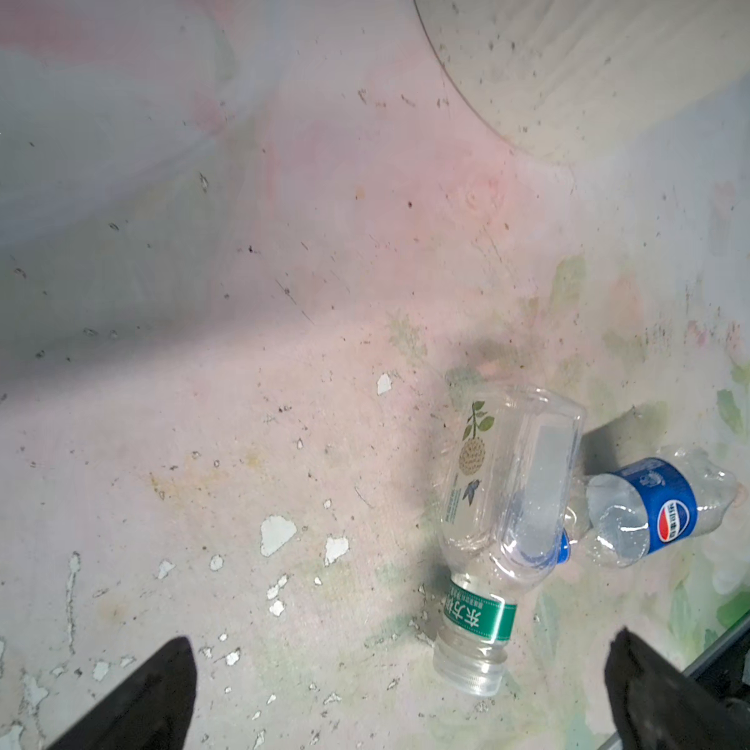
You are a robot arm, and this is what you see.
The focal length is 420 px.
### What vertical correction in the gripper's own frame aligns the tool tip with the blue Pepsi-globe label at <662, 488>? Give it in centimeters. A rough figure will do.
The gripper should go 9 centimeters down.

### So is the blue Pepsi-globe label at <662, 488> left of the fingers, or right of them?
Pretty sure it's right.

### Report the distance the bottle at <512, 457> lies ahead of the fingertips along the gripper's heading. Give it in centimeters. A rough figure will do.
13 centimeters ahead.

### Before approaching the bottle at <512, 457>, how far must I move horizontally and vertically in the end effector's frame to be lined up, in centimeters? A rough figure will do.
It's 6 centimeters right and 4 centimeters down in the gripper's frame.

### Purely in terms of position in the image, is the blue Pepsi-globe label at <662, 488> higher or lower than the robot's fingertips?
The blue Pepsi-globe label at <662, 488> is higher in the image.

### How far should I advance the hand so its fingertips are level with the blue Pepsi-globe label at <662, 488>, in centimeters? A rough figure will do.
The blue Pepsi-globe label at <662, 488>: 16 centimeters.

